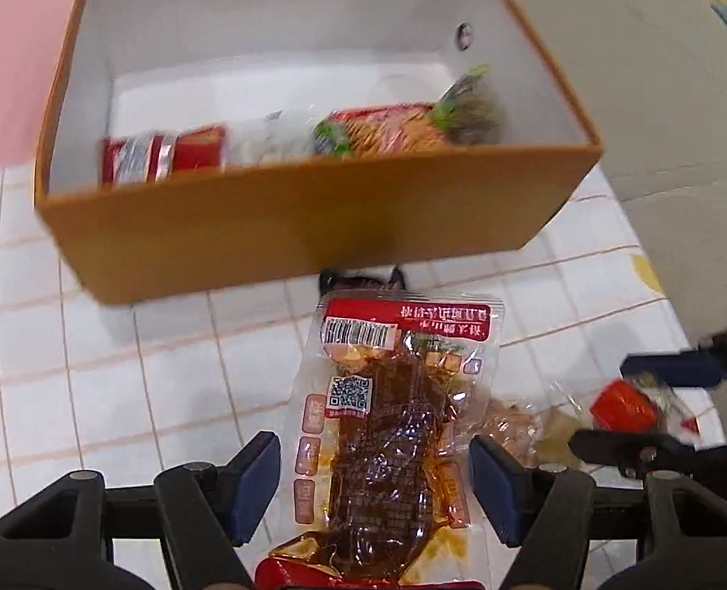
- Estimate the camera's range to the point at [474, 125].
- 34.5 centimeters
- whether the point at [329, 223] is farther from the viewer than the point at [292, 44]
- no
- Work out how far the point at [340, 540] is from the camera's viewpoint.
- 12.8 centimeters
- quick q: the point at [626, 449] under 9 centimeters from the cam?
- no
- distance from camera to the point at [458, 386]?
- 16.5 centimeters
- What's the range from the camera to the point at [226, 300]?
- 30.9 centimeters
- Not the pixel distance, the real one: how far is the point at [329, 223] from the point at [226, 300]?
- 8.7 centimeters
